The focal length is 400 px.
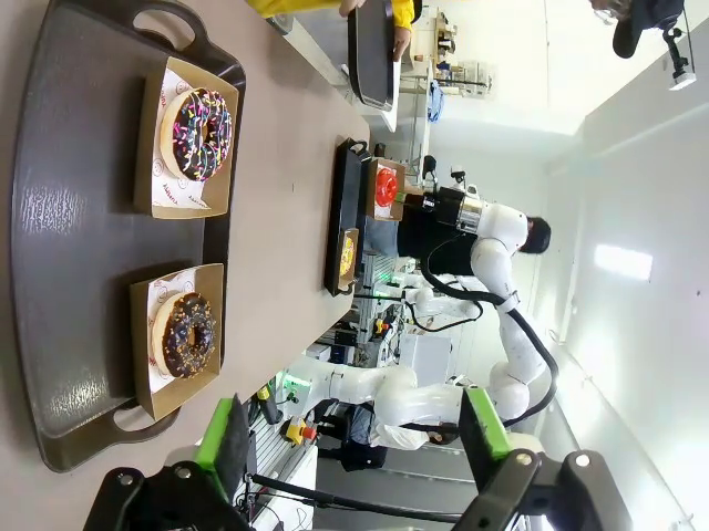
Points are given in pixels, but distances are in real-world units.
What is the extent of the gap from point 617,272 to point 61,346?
147.19 inches

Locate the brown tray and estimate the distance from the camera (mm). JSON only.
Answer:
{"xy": [79, 232], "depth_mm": 273}

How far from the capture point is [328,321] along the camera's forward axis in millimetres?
1040

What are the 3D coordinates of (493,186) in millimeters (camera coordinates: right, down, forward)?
(1753, -1053, 4728)

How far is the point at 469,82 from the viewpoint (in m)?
4.354

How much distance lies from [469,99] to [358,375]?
163.97 inches

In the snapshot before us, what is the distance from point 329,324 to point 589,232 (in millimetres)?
3657

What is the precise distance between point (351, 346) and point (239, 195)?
2.433 m

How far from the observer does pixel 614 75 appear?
367.2 cm

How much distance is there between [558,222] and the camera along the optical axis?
4464 mm

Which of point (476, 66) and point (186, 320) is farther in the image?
point (476, 66)

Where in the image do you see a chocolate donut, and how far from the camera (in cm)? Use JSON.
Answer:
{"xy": [188, 333], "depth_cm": 39.2}

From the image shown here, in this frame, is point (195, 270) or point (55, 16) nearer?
point (55, 16)

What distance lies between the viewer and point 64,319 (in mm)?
266

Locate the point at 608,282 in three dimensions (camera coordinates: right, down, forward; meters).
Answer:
(2.333, 0.110, 3.146)

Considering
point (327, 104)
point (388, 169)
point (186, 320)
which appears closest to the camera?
point (186, 320)

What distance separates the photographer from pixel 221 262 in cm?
46.1

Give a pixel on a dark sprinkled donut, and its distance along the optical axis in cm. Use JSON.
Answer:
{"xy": [199, 121], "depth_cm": 34.7}

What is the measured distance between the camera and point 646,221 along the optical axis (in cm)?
251.2

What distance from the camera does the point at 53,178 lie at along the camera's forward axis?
0.783 ft
